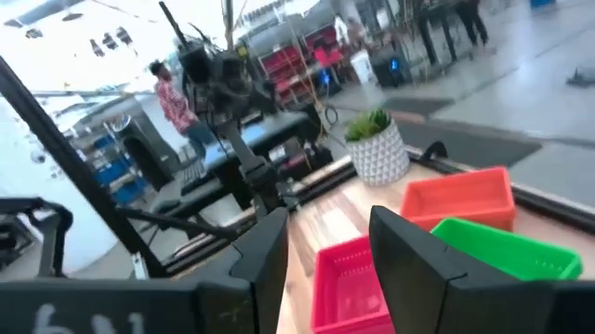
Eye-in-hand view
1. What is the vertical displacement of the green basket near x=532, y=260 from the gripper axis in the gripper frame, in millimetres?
161 mm down
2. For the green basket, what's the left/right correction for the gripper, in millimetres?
255 mm to the right
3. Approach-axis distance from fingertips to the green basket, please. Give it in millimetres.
185 mm
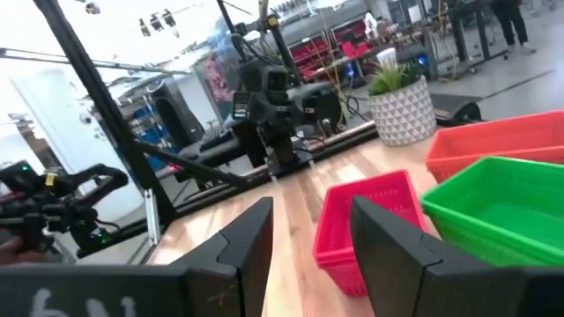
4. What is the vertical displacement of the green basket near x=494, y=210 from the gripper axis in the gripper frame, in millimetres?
125 mm down
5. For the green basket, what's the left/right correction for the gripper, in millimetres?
251 mm to the right
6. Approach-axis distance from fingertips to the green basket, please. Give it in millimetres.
209 mm
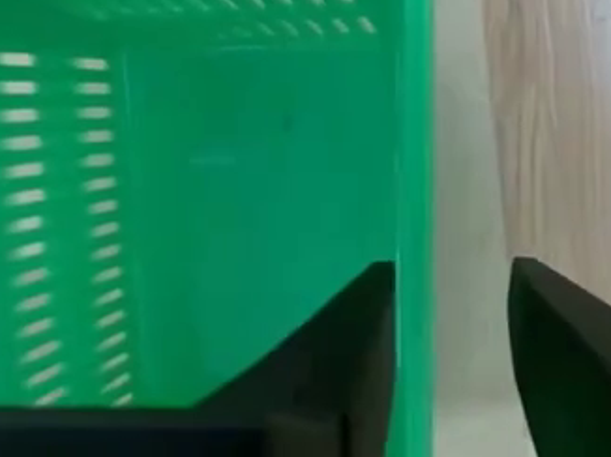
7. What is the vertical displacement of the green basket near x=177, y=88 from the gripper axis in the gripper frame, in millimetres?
17 mm up
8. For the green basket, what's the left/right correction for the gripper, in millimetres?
77 mm to the left
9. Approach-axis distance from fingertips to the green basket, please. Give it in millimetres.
90 mm
